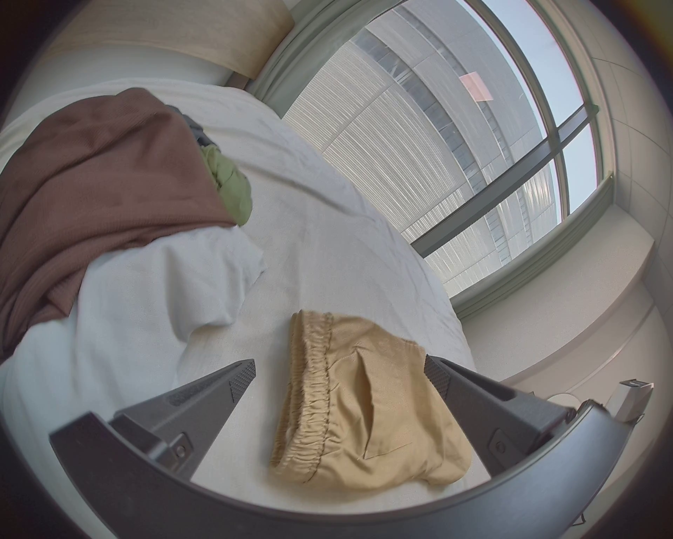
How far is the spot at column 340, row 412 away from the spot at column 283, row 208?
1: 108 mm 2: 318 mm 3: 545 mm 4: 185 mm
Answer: 2
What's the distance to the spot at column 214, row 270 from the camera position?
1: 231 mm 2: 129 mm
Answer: 2
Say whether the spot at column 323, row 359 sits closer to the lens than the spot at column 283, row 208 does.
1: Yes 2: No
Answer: 1
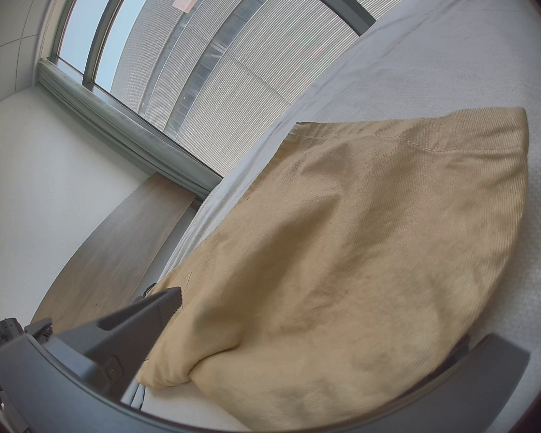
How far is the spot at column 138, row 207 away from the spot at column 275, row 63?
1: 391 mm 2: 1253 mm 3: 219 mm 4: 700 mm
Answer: 2
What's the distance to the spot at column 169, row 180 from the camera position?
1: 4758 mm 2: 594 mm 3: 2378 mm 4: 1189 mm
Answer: 4
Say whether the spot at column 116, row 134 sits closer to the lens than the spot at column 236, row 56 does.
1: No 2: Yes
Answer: 1
